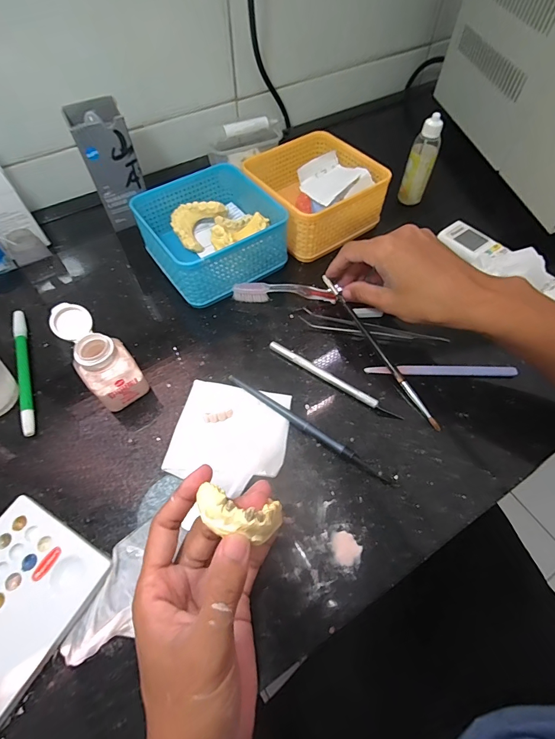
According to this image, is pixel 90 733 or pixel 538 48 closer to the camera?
pixel 90 733

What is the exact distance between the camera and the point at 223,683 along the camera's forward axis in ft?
0.582

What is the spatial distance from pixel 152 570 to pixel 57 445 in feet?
0.523

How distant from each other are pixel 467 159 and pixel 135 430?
0.596 meters

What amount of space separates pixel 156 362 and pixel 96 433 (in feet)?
0.274

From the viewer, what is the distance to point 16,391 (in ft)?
1.080

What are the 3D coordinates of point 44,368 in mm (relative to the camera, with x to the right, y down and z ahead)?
(-228, -1, 358)

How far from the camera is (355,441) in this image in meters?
0.311

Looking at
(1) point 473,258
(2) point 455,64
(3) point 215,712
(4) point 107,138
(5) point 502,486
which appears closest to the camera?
(3) point 215,712

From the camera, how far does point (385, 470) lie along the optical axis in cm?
30.0

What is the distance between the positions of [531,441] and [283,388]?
216 mm

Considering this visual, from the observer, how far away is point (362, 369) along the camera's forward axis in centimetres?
34.8

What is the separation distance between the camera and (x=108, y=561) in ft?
0.847

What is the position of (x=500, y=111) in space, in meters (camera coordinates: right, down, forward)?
(0.293, -0.339, 0.479)

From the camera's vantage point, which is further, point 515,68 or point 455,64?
point 455,64

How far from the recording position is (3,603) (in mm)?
244

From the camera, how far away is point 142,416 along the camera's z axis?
0.327 meters

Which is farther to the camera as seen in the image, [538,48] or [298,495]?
[538,48]

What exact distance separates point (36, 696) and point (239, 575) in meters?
0.162

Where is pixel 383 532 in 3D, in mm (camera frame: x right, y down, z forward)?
(80, 123, 275)

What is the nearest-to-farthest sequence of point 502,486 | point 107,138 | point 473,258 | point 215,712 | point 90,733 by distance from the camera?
point 215,712
point 90,733
point 502,486
point 107,138
point 473,258

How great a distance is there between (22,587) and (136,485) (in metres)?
0.094

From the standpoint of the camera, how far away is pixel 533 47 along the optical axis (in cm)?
41.8
